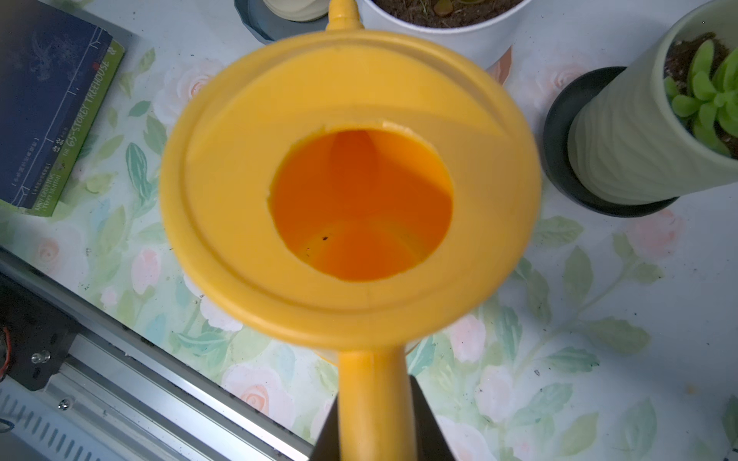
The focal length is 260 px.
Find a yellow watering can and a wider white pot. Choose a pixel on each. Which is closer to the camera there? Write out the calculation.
Yellow watering can: pixel (316, 117), depth ≈ 6.3 cm
Wider white pot: pixel (482, 40), depth ≈ 15.1 cm
Comparison: 6.3 < 15.1
Answer: yellow watering can
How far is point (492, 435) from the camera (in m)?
0.230
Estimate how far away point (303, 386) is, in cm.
24.7
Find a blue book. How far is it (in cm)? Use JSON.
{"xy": [65, 58], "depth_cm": 26.0}
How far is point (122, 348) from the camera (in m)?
0.266
